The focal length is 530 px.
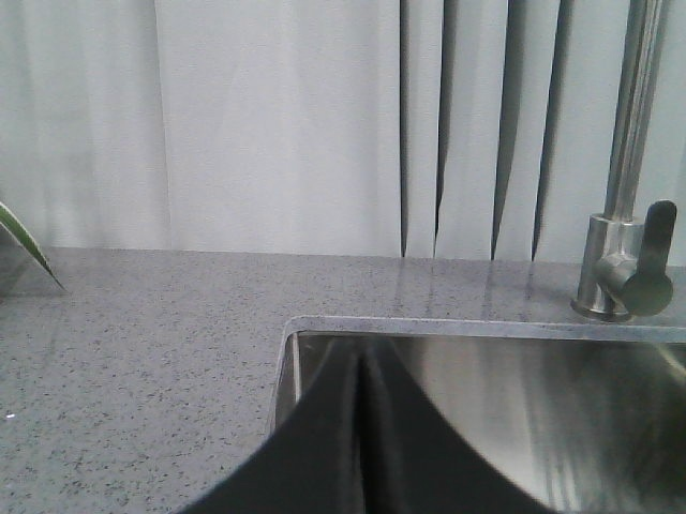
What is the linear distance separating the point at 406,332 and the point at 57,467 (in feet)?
0.93

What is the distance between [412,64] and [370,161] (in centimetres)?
11.7

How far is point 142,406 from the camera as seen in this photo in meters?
0.34

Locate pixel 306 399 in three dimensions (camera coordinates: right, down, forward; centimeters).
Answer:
(-0.4, 2.5, 8.1)

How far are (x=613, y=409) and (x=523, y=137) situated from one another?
29.5 cm

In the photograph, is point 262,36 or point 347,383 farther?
point 262,36

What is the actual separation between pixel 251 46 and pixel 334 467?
1.875 ft

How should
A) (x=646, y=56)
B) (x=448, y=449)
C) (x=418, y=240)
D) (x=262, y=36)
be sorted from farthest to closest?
(x=418, y=240), (x=262, y=36), (x=646, y=56), (x=448, y=449)

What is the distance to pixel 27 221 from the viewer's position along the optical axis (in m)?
0.63

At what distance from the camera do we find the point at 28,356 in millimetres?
392

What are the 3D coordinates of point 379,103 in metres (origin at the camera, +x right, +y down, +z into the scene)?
(0.058, -0.151, 0.608)

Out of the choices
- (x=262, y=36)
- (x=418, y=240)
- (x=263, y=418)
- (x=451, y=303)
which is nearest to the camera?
(x=263, y=418)

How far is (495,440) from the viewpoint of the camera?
484 millimetres

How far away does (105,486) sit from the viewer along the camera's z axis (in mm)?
271

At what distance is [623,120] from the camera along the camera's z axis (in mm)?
459

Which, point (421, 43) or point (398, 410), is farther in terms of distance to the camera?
point (421, 43)

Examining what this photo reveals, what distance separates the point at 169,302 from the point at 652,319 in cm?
43.9

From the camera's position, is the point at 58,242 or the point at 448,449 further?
the point at 58,242

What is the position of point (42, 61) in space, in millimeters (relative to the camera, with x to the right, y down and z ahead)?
(-310, -188, 578)

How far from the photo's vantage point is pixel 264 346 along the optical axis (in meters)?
0.41

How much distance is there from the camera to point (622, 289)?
1.441 ft

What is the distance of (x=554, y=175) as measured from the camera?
1.997ft

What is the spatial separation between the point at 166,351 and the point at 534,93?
46.0 centimetres
